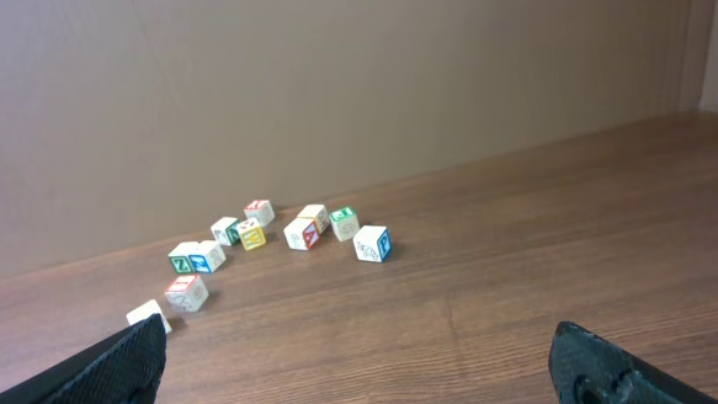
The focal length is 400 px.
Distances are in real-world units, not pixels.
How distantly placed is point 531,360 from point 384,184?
0.39 m

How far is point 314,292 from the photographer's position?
0.43 meters

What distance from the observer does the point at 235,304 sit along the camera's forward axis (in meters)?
0.45

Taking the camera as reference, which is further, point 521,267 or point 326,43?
point 326,43

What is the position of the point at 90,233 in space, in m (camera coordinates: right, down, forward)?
(-0.441, 0.052, 0.651)

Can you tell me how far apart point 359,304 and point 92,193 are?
48.7 cm

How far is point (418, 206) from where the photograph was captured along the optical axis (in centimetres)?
55.1

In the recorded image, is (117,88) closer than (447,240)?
No

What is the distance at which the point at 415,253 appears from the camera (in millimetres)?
454

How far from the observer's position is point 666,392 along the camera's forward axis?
0.06 m

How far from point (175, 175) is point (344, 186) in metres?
0.26

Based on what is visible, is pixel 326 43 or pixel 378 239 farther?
pixel 326 43

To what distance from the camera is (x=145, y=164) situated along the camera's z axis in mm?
606

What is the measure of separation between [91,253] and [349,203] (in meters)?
0.45

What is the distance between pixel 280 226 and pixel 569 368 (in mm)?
536

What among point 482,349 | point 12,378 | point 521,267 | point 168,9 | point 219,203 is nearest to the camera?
point 482,349

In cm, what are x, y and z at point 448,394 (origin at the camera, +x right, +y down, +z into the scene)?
(6.5, 13.9, 28.9)

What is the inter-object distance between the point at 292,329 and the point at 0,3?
555 millimetres

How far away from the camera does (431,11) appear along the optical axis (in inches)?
21.06

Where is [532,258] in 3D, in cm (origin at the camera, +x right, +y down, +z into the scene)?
(17.3, 5.6, 39.7)

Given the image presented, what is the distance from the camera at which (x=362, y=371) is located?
1.068 ft

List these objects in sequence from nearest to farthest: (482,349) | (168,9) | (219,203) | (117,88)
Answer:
1. (482,349)
2. (168,9)
3. (117,88)
4. (219,203)

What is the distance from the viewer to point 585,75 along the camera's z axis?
1.917 feet
